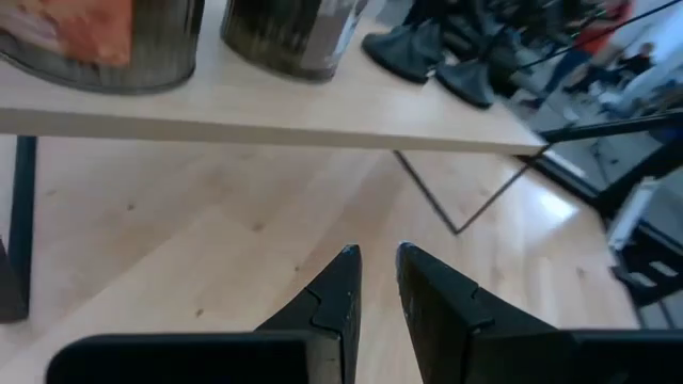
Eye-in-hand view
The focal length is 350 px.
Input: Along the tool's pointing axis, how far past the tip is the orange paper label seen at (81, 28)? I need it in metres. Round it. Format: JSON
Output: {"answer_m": 0.03}
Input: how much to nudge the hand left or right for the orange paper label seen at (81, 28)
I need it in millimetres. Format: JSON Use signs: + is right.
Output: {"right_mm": -98}
